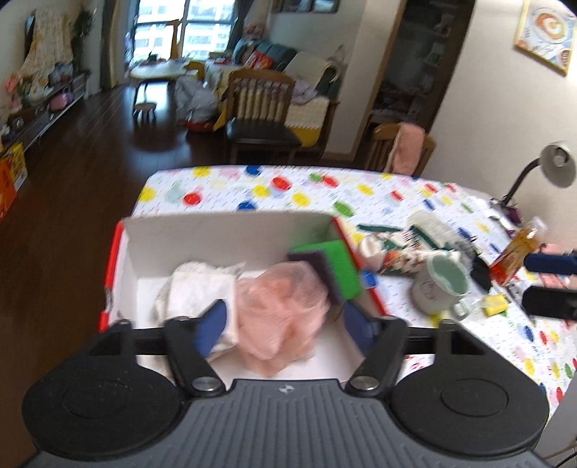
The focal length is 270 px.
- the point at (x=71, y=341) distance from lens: 0.80 m.
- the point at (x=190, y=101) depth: 2.05 m.
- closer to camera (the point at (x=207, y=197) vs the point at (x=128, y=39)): The point at (x=207, y=197).
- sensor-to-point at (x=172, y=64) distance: 2.75 m.
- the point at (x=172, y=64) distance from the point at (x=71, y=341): 3.38 m.
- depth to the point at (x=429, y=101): 2.36 m.
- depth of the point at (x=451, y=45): 1.84 m.
